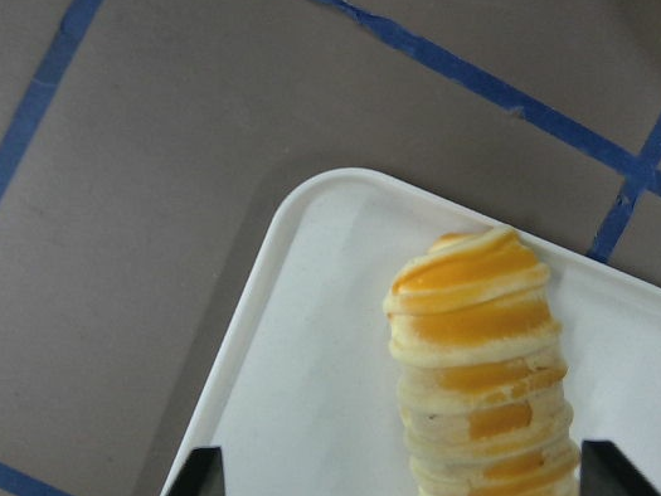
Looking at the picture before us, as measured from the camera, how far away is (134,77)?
0.772 feet

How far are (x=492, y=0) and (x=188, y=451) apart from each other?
22.2 centimetres

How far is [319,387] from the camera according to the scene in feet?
0.796

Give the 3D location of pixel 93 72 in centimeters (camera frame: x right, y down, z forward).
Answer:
(-9.4, -7.0, 23.5)

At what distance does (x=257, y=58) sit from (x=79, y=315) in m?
0.126

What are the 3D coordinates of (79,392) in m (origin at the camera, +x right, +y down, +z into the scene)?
(-0.103, 0.059, 0.243)

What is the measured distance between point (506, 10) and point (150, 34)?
5.69 inches

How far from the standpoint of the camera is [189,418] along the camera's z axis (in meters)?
0.245

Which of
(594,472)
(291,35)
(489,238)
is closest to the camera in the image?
(594,472)

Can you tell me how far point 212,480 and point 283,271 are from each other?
11.3cm

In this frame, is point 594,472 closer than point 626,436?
Yes

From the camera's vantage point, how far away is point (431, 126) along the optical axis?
240 mm

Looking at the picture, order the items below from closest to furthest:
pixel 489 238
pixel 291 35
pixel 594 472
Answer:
1. pixel 594 472
2. pixel 489 238
3. pixel 291 35

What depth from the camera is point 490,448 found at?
0.208 meters

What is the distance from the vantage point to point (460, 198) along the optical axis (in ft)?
0.796

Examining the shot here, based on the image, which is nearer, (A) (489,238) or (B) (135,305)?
(A) (489,238)

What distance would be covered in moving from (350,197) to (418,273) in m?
0.045

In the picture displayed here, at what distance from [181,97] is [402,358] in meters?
0.134

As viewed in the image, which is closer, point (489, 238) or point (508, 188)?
point (489, 238)

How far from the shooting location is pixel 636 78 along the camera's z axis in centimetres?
24.1

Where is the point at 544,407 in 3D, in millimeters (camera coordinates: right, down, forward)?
(79, 59, 212)

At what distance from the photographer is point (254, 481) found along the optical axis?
0.799ft

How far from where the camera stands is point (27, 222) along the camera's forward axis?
238mm
